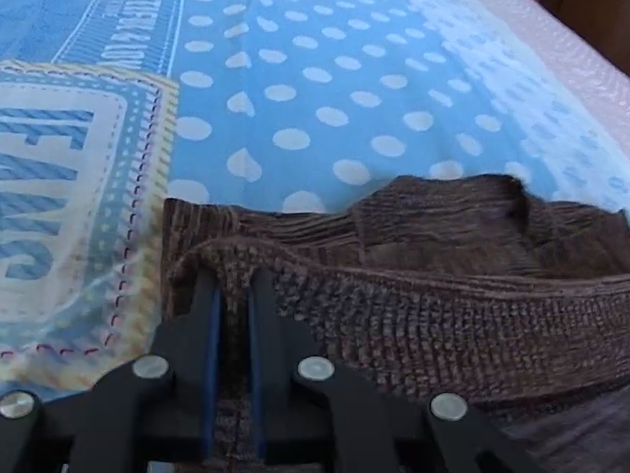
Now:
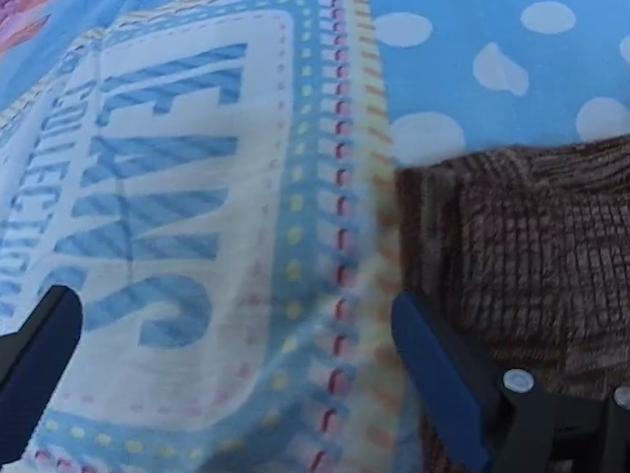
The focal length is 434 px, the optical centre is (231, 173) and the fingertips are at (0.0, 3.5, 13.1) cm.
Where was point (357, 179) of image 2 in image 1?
[143, 206]
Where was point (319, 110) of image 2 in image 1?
[129, 166]
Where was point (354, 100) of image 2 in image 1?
[151, 164]
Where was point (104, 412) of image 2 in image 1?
out of view
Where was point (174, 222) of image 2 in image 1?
[32, 212]
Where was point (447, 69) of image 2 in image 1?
[211, 158]
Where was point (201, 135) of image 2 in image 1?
[55, 164]
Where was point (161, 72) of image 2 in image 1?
[33, 115]
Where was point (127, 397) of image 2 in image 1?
out of view
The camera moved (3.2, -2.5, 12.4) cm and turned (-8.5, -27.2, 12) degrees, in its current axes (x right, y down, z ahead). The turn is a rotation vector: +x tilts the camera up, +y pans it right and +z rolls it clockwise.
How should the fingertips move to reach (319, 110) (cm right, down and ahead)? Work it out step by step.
Match in image 1: (129, 166)
Lens distortion: too large to triangulate
Estimated depth ≈ 18.4 cm
Right of the camera = (x − centre x) × depth ÷ focal length = (319 − 231) × 18.4 ÷ 434 = 3.7 cm
Down from the camera = (y − centre y) × depth ÷ focal length = (110 − 173) × 18.4 ÷ 434 = -2.7 cm
From the fingertips = (right, down, depth) − fingertips = (3.7, -2.7, 18.4) − (0.0, 3.5, 13.1) = (3.7, -6.2, 5.3) cm
Between the fingers? no
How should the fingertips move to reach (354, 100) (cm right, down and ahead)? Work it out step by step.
Match in image 1: (151, 164)
Lens distortion: small
Without the rotation = (151, 164) rotated by (8.5, 27.2, -12) degrees = (353, 92)
Disparity in y = 92 − 100 = -8 px, too small to triangulate
Estimated depth ≈ 17.9 cm
Right of the camera ≈ 5.3 cm
Down from the camera ≈ -3.2 cm
From the fingertips = (right, down, depth) − fingertips = (5.3, -3.2, 17.9) − (0.0, 3.5, 13.1) = (5.3, -6.7, 4.8) cm
Between the fingers? no
